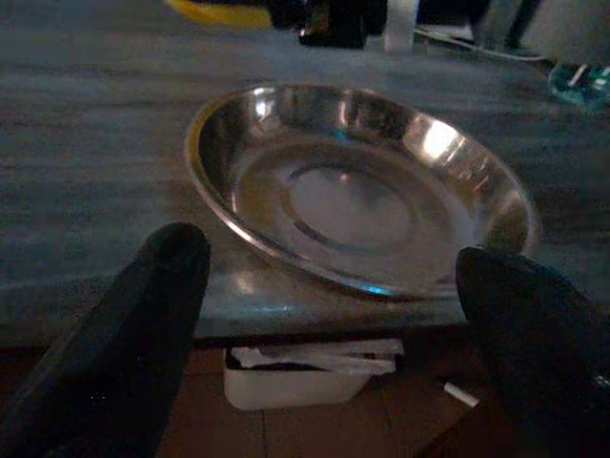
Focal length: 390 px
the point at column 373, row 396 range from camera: 85.1 centimetres
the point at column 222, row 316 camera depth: 12.8 centimetres
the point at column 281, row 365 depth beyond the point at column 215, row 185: 47.2 centimetres
